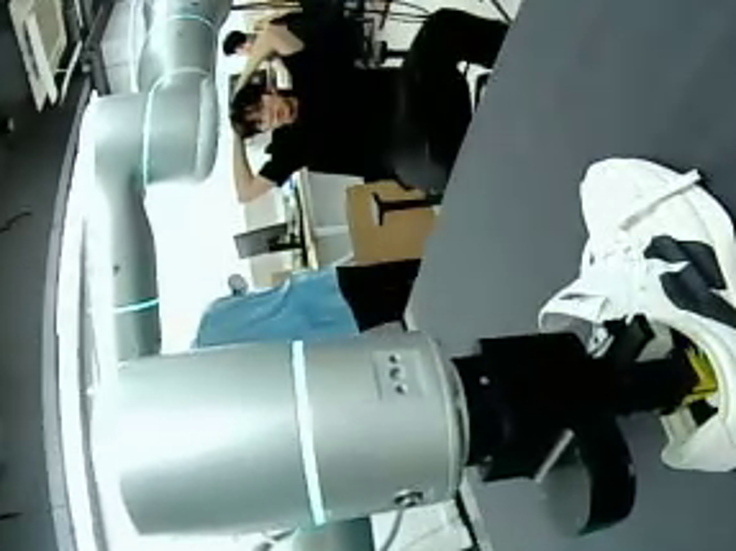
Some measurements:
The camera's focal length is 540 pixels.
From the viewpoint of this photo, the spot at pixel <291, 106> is 84 inches away.
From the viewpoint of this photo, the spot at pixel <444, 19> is 61 inches away.
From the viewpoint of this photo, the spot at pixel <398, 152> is 71 inches away.
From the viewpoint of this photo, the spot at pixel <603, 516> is 9 inches away.
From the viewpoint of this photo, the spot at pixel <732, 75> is 13 inches away.
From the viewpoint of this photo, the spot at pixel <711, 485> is 15 inches away.
